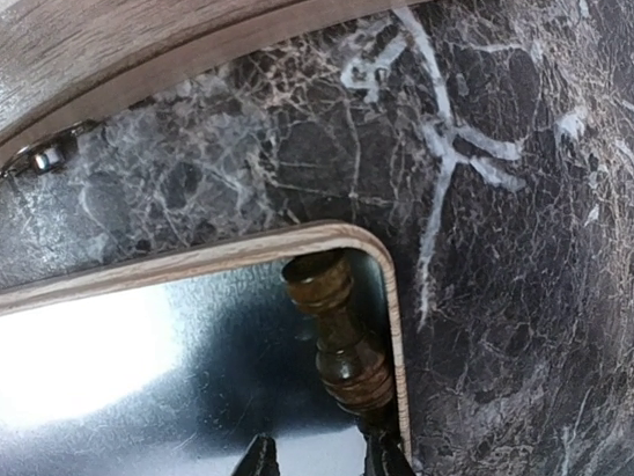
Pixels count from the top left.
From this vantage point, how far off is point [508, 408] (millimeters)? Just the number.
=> 113
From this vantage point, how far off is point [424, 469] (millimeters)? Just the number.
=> 111
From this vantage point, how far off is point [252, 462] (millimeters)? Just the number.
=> 76
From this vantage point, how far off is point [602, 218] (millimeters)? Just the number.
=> 109
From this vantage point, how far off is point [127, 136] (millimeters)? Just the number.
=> 80
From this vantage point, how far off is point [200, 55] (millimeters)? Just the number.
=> 69
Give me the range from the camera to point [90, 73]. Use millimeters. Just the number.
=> 55
